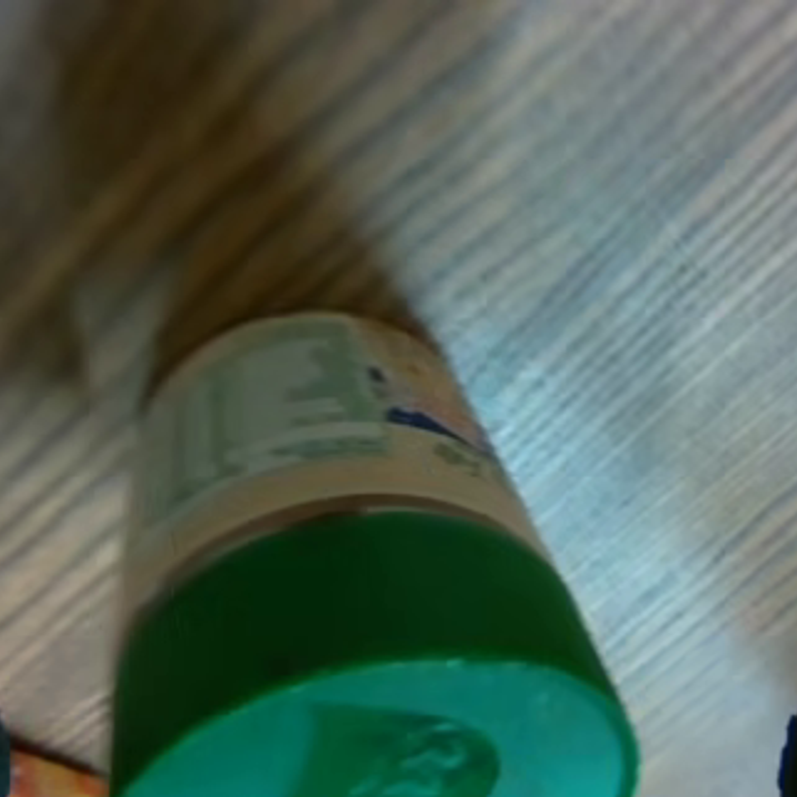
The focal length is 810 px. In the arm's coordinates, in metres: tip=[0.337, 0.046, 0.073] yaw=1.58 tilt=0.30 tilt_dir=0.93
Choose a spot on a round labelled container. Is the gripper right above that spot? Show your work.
Round labelled container: pixel (376, 733)
Where the gripper would land: (399, 739)
Offset right in the picture ≈ -0.004 m
Offset up in the picture ≈ 0.008 m
Picture right, in the arm's axes = (cos(yaw), sin(yaw)) = (cos(1.58), sin(1.58)) = (-0.009, 1.000)
Picture up, in the arm's axes = (-sin(yaw), cos(yaw)) = (-1.000, -0.009)
Move = offset right * picture right + offset up * picture up = -0.004 * (-0.009, 1.000) + 0.008 * (-1.000, -0.009) = (-0.008, -0.004) m
Goal = tip + move = (0.337, 0.046) + (-0.008, -0.004) = (0.329, 0.042) m
Distance to move = sqrt((-0.008)^2 + (-0.004)^2) = 0.009 m
Lined up (within 0.02 m)? 0.009 < 0.02, so yes
